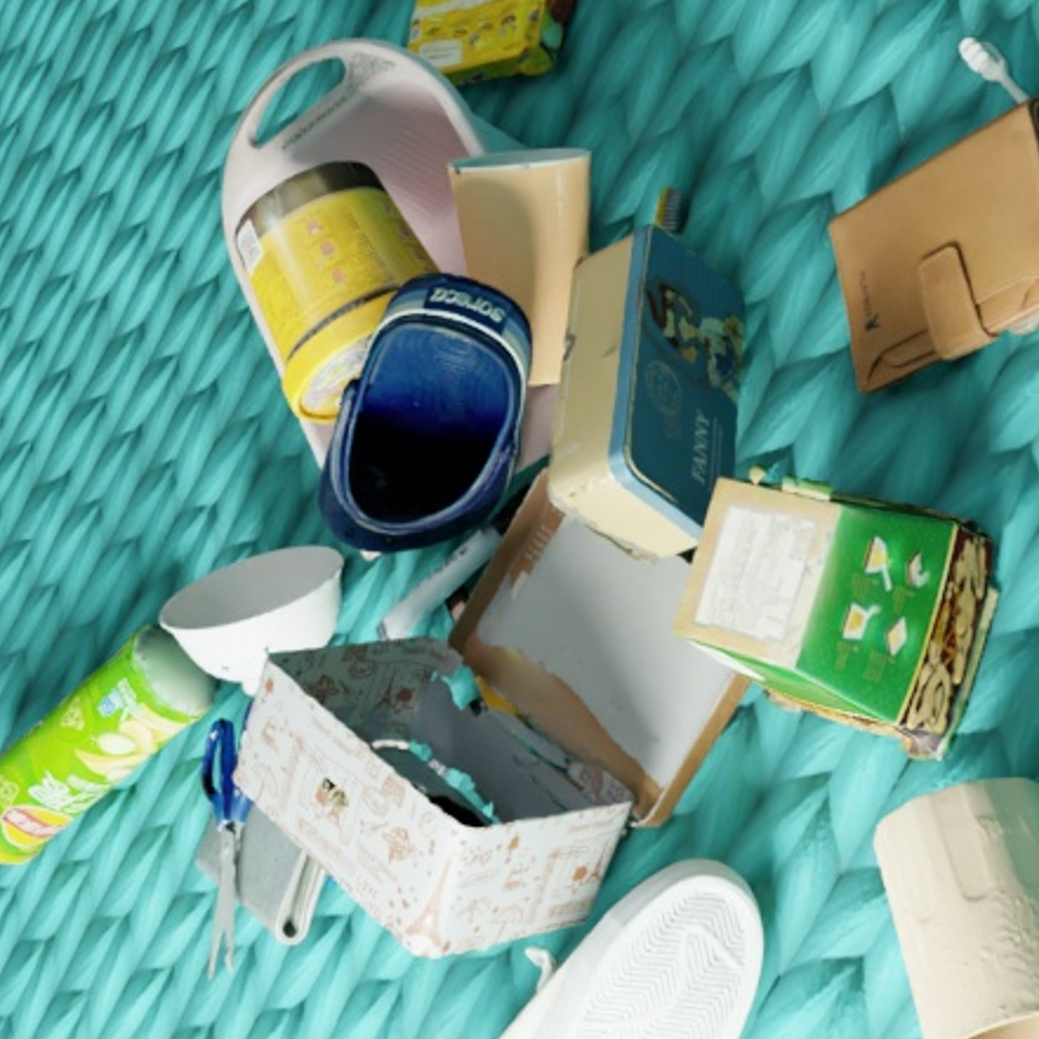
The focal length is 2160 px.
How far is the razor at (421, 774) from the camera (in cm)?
124.4
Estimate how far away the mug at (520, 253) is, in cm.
119.0
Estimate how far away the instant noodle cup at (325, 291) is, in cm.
124.1
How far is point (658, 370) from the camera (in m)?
1.09
